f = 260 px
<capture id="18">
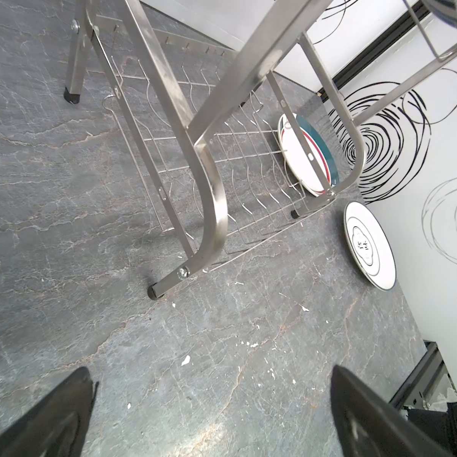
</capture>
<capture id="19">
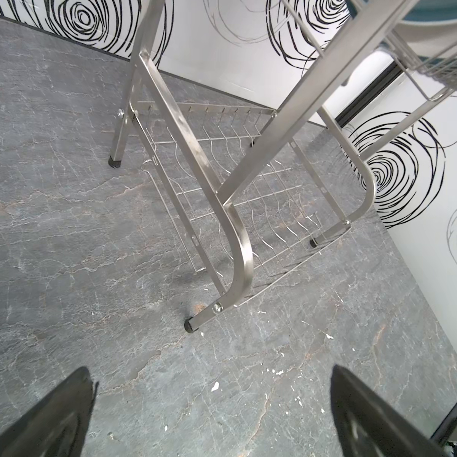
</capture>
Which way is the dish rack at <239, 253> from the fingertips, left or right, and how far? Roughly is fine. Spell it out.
twenty-two millimetres right
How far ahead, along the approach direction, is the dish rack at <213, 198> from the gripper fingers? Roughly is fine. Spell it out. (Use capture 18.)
ninety-one millimetres
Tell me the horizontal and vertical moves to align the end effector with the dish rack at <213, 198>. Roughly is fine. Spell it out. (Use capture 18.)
one millimetre right / thirty-three millimetres up
